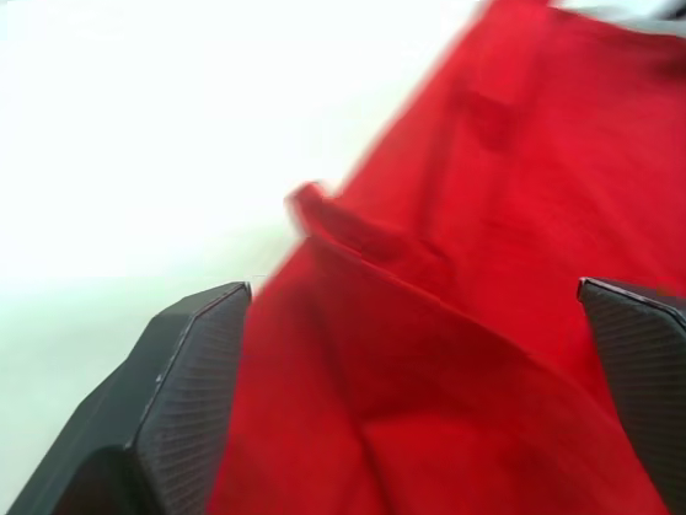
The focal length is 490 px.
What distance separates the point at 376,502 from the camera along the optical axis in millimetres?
109

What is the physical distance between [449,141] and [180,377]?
176 millimetres

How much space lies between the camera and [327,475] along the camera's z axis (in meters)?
0.110

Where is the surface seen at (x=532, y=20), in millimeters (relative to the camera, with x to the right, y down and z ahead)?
(112, -140, 281)

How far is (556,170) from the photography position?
0.652 feet

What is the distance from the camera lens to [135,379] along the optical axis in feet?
0.206

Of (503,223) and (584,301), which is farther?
(503,223)

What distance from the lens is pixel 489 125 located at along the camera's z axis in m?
0.213

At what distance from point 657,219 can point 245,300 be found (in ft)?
0.543

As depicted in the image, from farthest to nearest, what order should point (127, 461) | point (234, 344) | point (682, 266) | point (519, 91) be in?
point (519, 91) > point (682, 266) > point (234, 344) > point (127, 461)

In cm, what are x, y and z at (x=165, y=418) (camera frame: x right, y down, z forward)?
(-2.2, 2.0, 6.2)

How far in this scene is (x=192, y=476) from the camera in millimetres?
67

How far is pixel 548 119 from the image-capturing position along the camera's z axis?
0.221 meters

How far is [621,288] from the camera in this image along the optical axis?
8.4cm

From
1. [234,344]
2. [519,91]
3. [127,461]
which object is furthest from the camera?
[519,91]

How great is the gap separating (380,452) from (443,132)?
152 millimetres

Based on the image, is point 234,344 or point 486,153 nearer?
point 234,344

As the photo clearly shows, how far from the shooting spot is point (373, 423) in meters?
0.118

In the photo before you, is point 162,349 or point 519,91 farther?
point 519,91

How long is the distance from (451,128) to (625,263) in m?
0.094

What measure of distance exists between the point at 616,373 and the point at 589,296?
17mm

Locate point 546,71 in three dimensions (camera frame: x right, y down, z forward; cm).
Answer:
(10.3, -9.4, 24.1)
